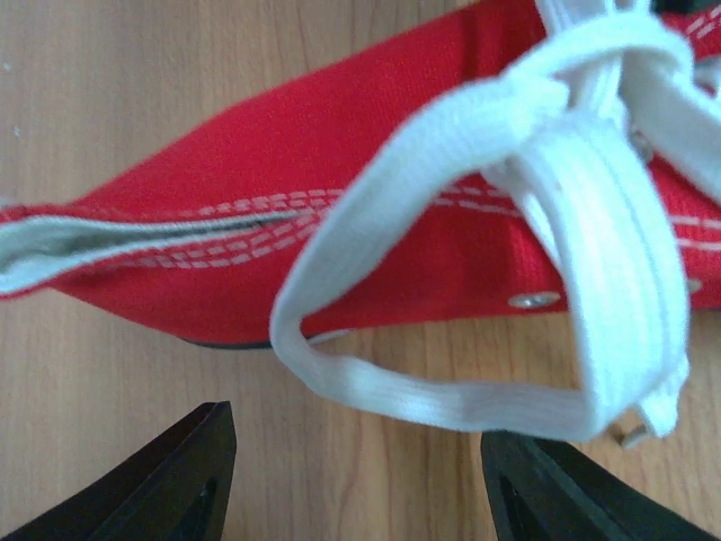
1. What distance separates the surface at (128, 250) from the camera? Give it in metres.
About 0.077 m
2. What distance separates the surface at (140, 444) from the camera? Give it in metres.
About 0.152 m
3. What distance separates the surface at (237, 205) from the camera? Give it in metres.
About 0.094 m
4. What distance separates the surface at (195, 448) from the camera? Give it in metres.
About 0.076 m
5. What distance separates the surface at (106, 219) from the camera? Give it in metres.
About 0.086 m
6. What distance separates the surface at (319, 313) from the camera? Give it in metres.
About 0.078 m
